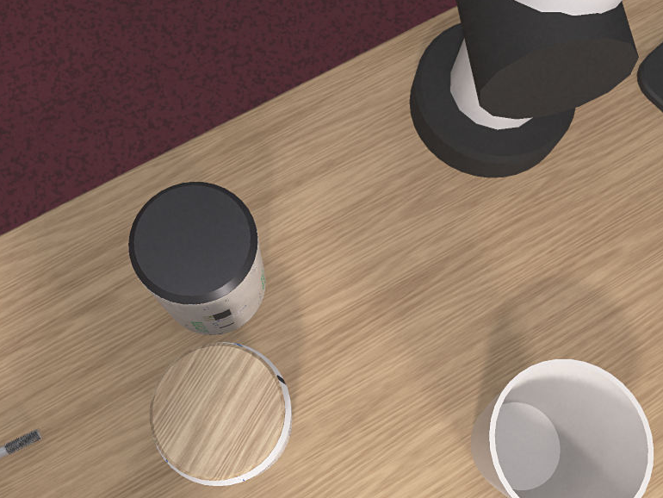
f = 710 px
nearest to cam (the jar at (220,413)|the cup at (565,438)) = jar
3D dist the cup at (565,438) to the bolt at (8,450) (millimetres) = 367
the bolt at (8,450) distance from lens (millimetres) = 458
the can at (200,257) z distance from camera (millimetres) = 400
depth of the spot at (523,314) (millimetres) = 512
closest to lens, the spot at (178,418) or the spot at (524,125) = spot at (178,418)
